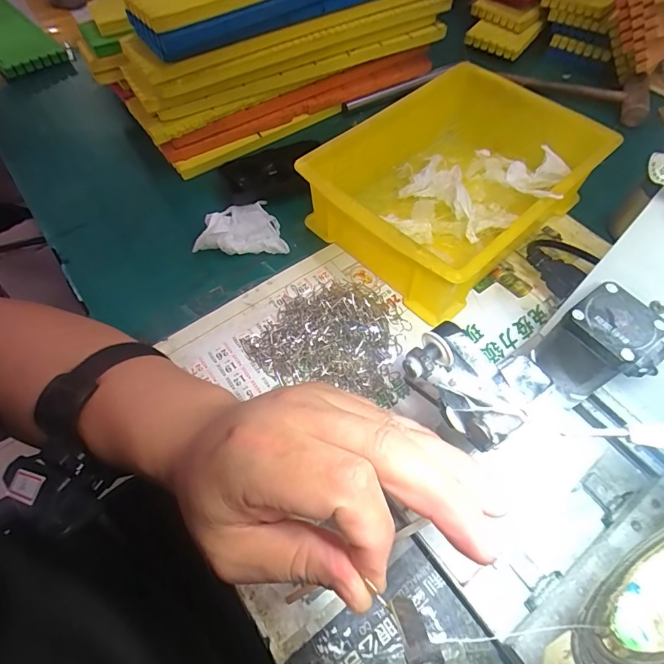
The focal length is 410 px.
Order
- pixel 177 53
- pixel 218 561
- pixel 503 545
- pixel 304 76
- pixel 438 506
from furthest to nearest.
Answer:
pixel 304 76, pixel 177 53, pixel 503 545, pixel 218 561, pixel 438 506

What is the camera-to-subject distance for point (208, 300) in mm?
366

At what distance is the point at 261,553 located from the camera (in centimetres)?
16.1

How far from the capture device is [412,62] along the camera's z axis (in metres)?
0.507

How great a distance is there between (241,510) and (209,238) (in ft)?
0.920

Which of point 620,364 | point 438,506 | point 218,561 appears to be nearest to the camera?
point 438,506

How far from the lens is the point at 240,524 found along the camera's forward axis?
164 millimetres

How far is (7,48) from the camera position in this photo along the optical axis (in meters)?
0.553

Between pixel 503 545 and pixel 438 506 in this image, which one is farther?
pixel 503 545

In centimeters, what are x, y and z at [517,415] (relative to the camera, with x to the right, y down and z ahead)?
(7.3, 3.3, 16.2)

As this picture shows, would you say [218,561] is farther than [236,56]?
No

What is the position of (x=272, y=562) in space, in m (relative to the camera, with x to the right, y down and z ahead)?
(-0.023, 0.089, 0.160)

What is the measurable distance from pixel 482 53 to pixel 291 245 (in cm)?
42.9

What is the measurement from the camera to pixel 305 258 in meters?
0.390

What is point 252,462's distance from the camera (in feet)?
0.484

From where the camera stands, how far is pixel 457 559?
0.808 ft

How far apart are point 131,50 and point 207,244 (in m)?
0.199

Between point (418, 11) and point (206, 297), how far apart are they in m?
0.407

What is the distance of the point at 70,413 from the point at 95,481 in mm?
45

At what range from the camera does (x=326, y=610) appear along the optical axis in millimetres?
250

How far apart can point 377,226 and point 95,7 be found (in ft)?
1.473

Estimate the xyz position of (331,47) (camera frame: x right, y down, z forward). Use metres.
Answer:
(0.000, -0.304, 0.440)

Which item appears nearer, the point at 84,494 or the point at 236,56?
the point at 84,494
